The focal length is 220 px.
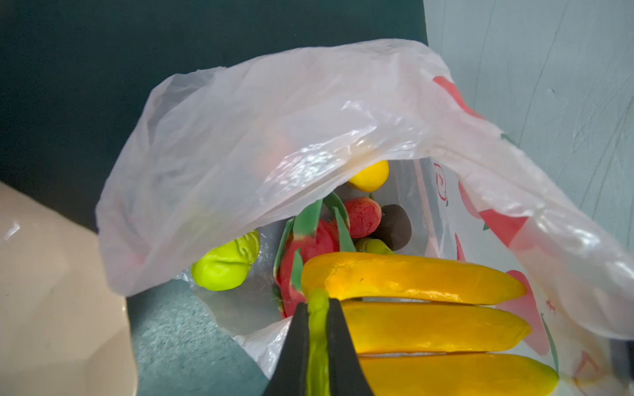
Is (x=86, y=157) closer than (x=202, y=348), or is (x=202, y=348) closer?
(x=86, y=157)

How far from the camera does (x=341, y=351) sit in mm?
67

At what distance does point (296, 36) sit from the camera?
293 mm

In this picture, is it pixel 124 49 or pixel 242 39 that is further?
pixel 242 39

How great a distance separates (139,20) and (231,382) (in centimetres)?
36.2

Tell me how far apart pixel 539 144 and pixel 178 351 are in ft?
1.892

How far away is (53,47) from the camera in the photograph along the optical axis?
18.4 cm

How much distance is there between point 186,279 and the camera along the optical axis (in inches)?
8.85

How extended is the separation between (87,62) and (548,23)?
1.956 ft

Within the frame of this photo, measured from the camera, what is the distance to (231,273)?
0.646 ft

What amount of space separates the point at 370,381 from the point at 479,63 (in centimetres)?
52.5

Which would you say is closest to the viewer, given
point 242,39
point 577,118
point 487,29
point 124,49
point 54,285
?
point 54,285

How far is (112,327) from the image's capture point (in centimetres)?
16.0

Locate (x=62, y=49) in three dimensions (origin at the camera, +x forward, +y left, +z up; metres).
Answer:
(0.187, 0.213, 0.115)

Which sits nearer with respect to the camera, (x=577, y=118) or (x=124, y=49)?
(x=124, y=49)

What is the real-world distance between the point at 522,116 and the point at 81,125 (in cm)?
59.4

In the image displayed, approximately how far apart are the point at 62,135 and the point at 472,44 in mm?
605

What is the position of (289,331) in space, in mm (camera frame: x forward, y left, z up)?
(76, 9, -44)

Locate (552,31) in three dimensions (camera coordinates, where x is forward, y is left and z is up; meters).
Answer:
(0.338, -0.365, 0.233)

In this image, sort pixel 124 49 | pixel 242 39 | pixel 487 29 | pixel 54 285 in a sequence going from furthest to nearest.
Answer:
pixel 487 29, pixel 242 39, pixel 124 49, pixel 54 285

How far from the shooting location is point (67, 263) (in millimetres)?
169

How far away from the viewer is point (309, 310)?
3.39 inches

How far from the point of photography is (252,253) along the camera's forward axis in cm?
20.9
